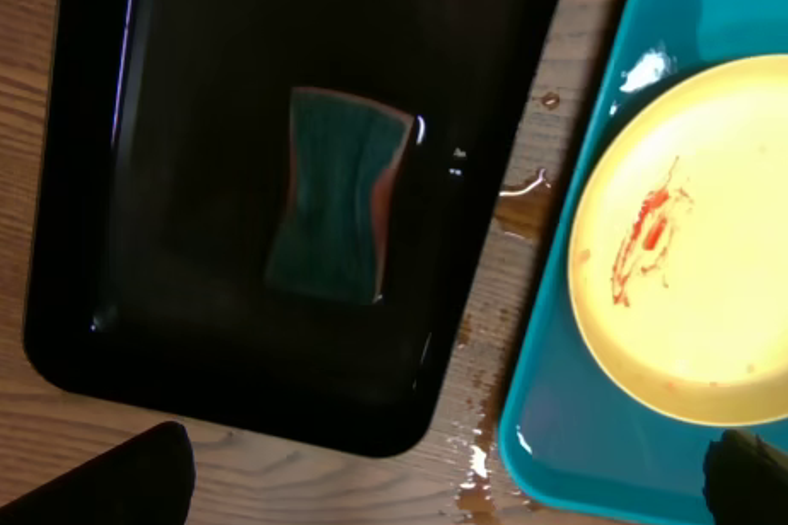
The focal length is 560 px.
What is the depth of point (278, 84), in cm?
25.7
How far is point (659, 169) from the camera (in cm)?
27.1
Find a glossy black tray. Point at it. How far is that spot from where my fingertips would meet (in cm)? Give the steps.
Where the fingertips would meet: pixel (446, 454), depth ≈ 9.5 cm
Glossy black tray: pixel (198, 33), depth ≈ 25.0 cm
Ahead = object depth - fingertip depth = 25.0 - 9.5 = 15.5 cm
Right of the fingertips ≈ -11.4 cm
Down from the fingertips ≈ -13.6 cm
Total distance = √(ahead² + right² + down²) = √(15.5² + (-11.4)² + (-13.6)²) = 23.6 cm
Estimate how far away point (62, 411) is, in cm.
29.7
